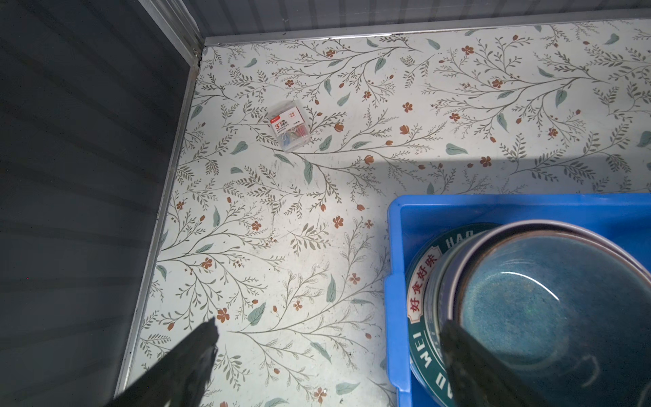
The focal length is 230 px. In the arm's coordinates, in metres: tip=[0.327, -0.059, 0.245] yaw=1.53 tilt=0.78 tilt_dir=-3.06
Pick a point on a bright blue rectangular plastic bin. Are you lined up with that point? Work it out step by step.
Bright blue rectangular plastic bin: pixel (566, 208)
Spot straight below the gripper: (343, 297)
Gap right in the image: about 0.229 m
Gap up in the image: about 0.084 m
Image right, in the arm's axes = (cos(yaw), sin(yaw)) = (cos(1.53), sin(1.53)) = (0.041, 0.999)
Image up, in the arm's axes = (-sin(yaw), cos(yaw)) = (-0.999, 0.041)
Move = gap right * image right + gap up * image up = 0.229 * (0.041, 0.999) + 0.084 * (-0.999, 0.041) = (-0.075, 0.232) m
Target = tip + move = (0.327, -0.059) + (-0.075, 0.232) = (0.252, 0.173) m
Distance to move = sqrt((-0.075)^2 + 0.232^2) = 0.244 m
Lined up (within 0.02 m)? 0.244 >= 0.02, so no
